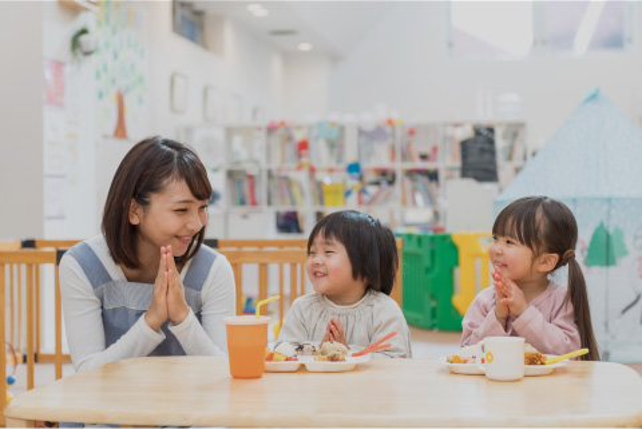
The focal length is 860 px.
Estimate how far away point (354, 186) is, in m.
7.258
